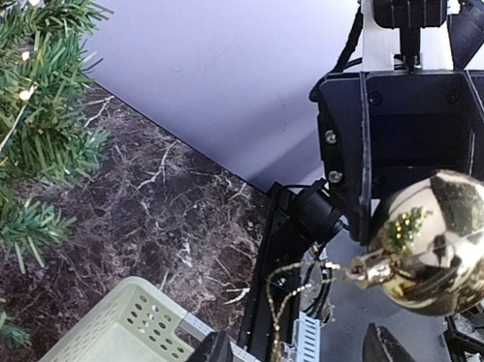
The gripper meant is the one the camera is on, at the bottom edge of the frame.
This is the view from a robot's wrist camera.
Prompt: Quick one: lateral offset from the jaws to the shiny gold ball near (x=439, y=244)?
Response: right by 38 mm

